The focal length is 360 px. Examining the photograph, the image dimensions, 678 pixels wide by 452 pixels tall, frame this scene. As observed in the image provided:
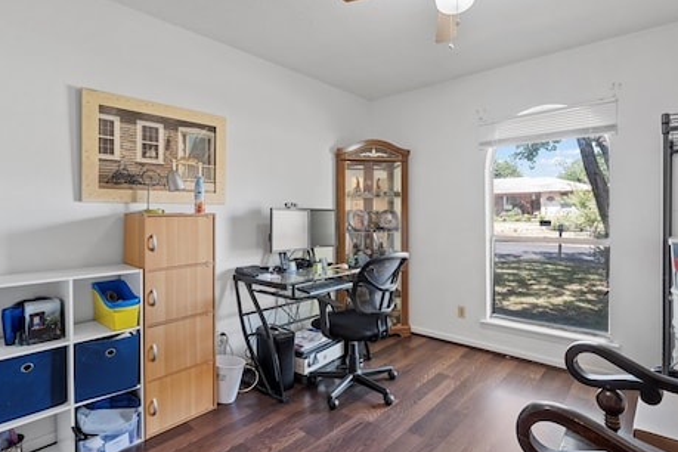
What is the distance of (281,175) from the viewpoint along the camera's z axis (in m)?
3.25

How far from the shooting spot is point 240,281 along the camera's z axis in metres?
2.81

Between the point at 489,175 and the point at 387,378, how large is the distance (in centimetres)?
197

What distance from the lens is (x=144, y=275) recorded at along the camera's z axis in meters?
2.12

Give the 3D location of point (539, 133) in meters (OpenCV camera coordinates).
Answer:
(1.65, -0.76, 2.90)

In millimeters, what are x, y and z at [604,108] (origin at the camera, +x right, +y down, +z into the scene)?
(1987, -877, 2611)

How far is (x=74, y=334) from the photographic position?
1.96m

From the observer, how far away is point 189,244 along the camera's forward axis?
2295 mm

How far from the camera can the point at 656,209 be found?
245cm

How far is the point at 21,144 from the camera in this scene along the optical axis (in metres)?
2.00

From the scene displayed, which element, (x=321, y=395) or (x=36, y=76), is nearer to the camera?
(x=36, y=76)

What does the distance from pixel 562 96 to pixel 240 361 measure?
10.3ft

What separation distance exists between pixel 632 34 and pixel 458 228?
192cm

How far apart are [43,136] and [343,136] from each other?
2.46 meters

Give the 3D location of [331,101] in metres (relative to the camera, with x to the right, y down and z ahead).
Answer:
(-0.06, -1.27, 3.67)

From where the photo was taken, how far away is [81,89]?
7.12 feet

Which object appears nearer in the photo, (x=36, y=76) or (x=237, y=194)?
(x=36, y=76)

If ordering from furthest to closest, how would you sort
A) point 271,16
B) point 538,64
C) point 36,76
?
point 538,64 > point 271,16 > point 36,76

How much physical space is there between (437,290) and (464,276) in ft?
1.05

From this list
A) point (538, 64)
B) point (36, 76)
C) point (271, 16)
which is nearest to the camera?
point (36, 76)

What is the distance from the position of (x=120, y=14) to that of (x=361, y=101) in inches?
91.9

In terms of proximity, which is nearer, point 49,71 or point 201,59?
point 49,71

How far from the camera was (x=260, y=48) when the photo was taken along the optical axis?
286 cm
